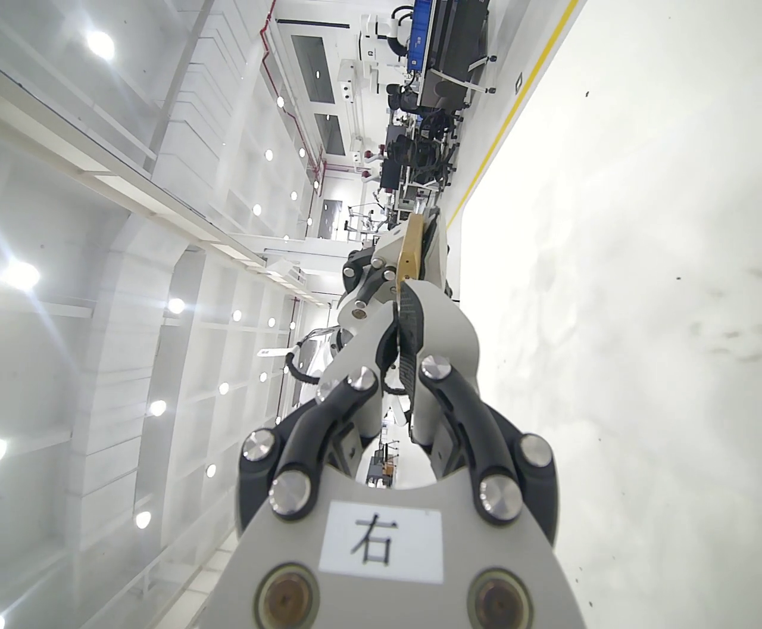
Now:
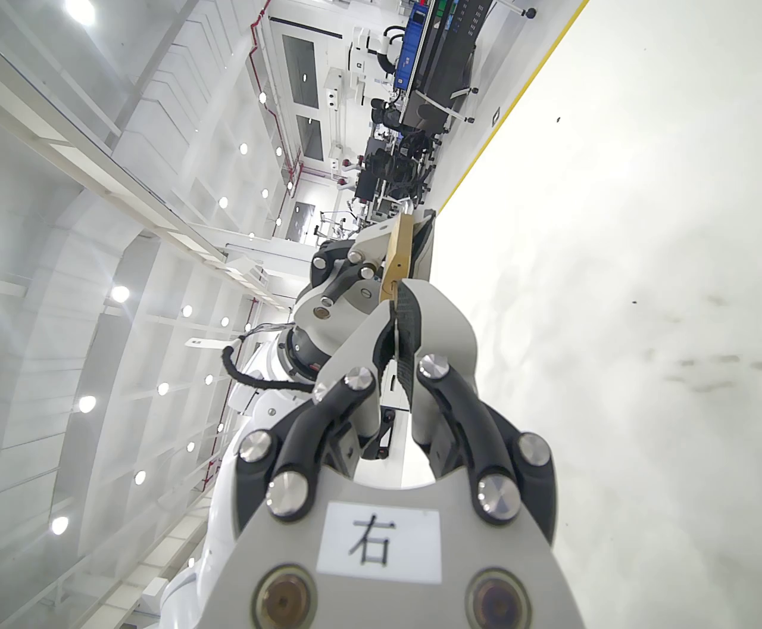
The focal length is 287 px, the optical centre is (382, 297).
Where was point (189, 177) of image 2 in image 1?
[222, 190]
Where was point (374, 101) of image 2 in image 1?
[389, 87]
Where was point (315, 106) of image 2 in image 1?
[331, 101]
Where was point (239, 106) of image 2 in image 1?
[259, 113]
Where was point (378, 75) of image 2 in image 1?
[391, 60]
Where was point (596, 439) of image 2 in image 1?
[645, 414]
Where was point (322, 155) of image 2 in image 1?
[343, 149]
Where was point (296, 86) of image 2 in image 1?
[311, 84]
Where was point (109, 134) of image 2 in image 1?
[146, 159]
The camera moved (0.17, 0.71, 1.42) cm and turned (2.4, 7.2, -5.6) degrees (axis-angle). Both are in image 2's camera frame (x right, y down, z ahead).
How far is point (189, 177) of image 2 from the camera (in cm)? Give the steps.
Same point in image 1: (222, 190)
Lens distortion: too large to triangulate
Depth by eye ≈ 379.4 cm
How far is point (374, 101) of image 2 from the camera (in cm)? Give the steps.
Same point in image 1: (389, 87)
Lens distortion: small
With the camera's turn undone = (389, 87) rotated by (-2.4, -7.2, 5.6) degrees = (373, 105)
Disparity in y = 105 − 101 = 4 px, too small to triangulate
Depth by eye ≈ 404.0 cm
